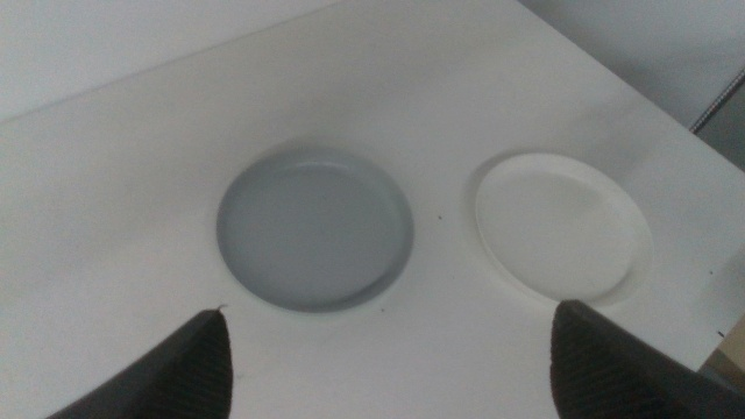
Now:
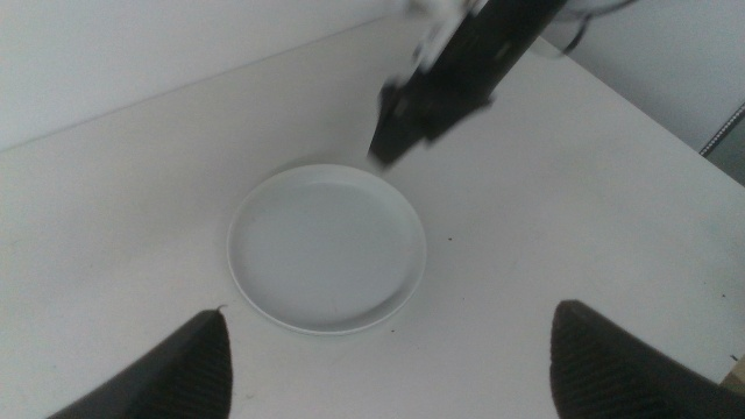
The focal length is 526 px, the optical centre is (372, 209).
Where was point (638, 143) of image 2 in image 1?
[628, 121]
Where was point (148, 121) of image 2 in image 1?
[133, 101]
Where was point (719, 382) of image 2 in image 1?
[706, 359]
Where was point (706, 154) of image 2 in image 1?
[698, 129]
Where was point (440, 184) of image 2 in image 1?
[430, 164]
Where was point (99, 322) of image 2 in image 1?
[86, 305]
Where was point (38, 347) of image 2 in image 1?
[25, 330]
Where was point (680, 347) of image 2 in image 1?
[667, 323]
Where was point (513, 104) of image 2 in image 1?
[504, 82]
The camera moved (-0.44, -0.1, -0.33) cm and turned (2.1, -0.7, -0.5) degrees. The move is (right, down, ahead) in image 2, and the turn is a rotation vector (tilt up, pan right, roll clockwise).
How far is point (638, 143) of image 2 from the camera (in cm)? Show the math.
In image 1: (628, 121)
Lens distortion: small
Without the rotation = (628, 121) rotated by (-2.1, 0.7, 0.5) degrees = (635, 142)
Shift in x = 635 - 638 = -3 px, too small to triangulate
Depth ≈ 70.5 cm
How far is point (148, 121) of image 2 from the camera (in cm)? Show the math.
In image 1: (133, 101)
Lens distortion: small
Without the rotation = (133, 101) rotated by (-2.1, 0.7, 0.5) degrees = (143, 119)
Shift in x = 143 - 148 = -5 px, too small to triangulate
Depth ≈ 62.3 cm
